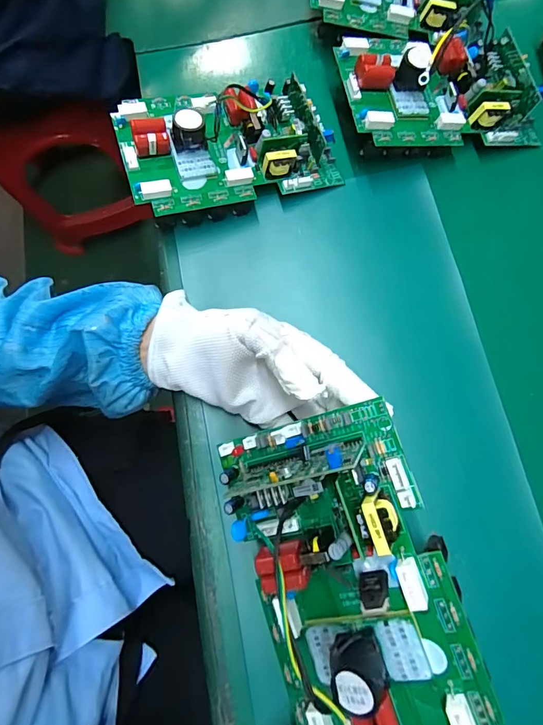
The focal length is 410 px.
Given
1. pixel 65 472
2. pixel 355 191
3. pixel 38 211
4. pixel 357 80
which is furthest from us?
pixel 38 211

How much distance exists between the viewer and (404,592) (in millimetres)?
239

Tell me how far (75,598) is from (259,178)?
0.37 m

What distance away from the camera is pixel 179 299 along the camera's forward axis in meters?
0.29

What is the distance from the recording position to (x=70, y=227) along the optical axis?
977mm

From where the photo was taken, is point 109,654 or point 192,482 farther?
point 109,654

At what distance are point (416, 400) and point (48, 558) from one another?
1.082 feet

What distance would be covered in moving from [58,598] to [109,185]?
1181mm

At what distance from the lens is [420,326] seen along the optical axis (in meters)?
0.35

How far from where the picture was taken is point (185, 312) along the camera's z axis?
292 millimetres

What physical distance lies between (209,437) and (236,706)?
0.17 metres

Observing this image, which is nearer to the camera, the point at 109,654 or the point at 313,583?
the point at 313,583

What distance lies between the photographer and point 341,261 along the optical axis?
35.9 centimetres

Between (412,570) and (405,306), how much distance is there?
7.84 inches

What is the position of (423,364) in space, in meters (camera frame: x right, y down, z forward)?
(0.130, -0.003, 0.354)

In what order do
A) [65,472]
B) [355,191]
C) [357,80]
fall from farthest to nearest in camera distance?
[65,472] → [355,191] → [357,80]

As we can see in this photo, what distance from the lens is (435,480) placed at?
0.36m

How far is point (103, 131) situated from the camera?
0.74 meters

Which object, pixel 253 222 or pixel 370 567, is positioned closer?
pixel 370 567

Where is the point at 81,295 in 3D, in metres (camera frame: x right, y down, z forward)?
(-0.152, -0.058, 0.329)

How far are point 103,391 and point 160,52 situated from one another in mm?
356

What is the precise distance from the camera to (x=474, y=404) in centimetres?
34.8

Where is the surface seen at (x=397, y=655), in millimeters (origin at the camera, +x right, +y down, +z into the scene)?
(68, 152, 251)
